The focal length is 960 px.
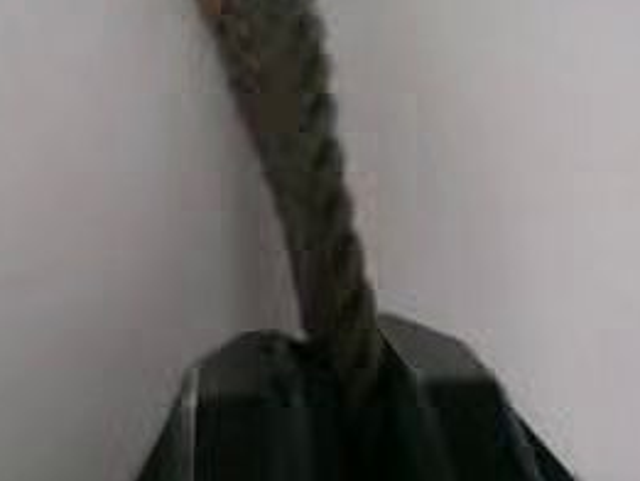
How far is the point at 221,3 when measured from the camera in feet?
0.417

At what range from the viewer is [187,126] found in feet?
0.433

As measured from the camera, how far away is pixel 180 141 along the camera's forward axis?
13.1 cm

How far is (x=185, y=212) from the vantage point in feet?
0.414

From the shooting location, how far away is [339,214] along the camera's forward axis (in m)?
0.082

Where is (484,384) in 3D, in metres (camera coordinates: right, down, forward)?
(0.012, 0.011, 0.072)

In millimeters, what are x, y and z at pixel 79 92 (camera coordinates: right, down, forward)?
(-34, -21, 134)

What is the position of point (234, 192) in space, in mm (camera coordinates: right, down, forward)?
(-12, -6, 128)

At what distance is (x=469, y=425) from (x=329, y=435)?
0.010 metres

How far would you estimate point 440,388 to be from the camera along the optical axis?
0.070 metres

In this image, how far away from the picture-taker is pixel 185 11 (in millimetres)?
140

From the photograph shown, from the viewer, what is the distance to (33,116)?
13.3 centimetres

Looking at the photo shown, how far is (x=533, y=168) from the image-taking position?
13.3 centimetres

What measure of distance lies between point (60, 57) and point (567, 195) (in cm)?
7.4
